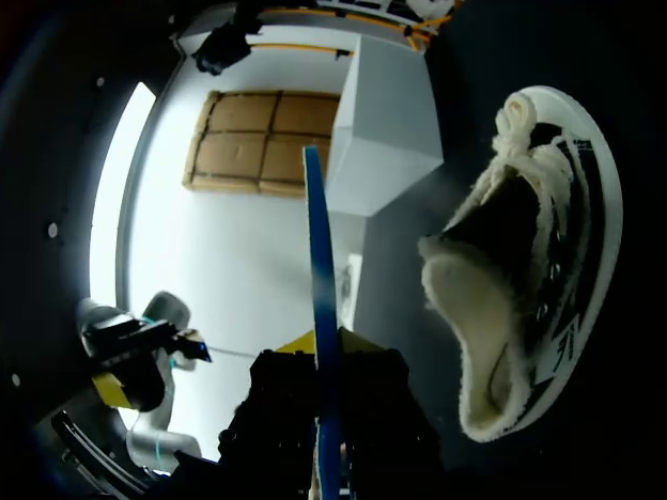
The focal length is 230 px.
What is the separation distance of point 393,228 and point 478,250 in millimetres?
398

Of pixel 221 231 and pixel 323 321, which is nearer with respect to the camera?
pixel 323 321

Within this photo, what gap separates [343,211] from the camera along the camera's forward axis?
0.611 metres

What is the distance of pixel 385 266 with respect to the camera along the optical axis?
487 mm

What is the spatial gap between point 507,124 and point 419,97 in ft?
0.873

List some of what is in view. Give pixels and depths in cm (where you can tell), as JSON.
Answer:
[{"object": "fleece-lined shoe", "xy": [532, 285]}, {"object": "insole", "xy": [321, 307], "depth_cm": 8.1}]

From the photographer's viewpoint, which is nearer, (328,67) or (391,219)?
(391,219)

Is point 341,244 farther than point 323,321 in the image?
Yes

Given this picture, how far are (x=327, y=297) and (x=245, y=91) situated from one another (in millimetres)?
1857

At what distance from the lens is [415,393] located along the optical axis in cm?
26.8

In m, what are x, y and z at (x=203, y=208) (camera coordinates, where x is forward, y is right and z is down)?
(1.400, -0.915, -0.290)

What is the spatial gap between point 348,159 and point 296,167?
3.655ft

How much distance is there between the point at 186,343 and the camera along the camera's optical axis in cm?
16.4

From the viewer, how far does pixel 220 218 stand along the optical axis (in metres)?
1.414

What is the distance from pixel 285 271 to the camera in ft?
4.796

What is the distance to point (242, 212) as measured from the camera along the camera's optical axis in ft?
4.683

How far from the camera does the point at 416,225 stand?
1.177 ft

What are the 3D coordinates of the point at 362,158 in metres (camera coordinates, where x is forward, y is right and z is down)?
(0.315, 0.044, -0.135)
